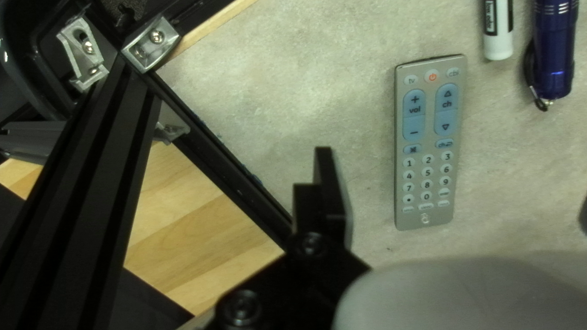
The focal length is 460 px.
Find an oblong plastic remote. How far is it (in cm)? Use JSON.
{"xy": [428, 142], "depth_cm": 33.5}
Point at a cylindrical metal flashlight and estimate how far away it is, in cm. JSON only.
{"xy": [554, 47], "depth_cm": 30.0}
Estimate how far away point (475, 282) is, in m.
0.076
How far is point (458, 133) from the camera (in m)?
0.332
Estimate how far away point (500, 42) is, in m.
0.299
